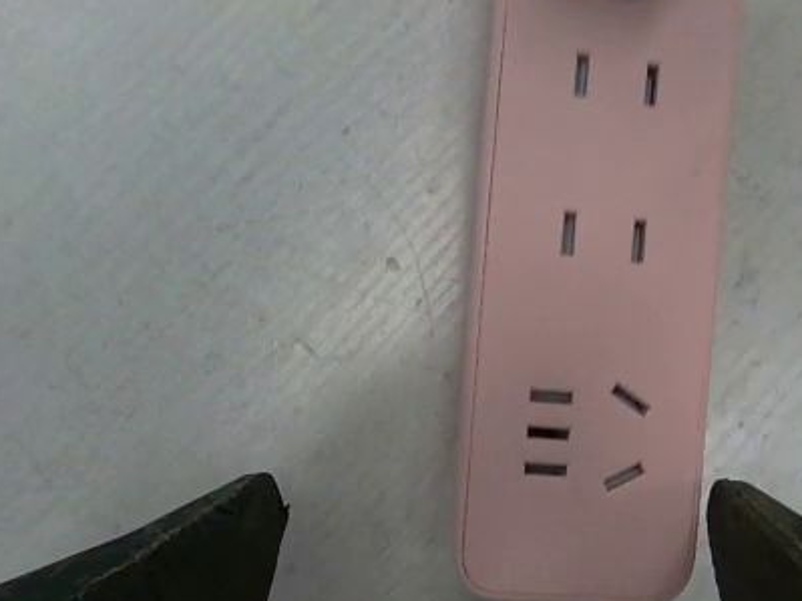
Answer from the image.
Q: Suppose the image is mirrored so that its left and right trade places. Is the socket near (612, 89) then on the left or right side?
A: left
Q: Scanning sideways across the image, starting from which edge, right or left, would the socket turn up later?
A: left
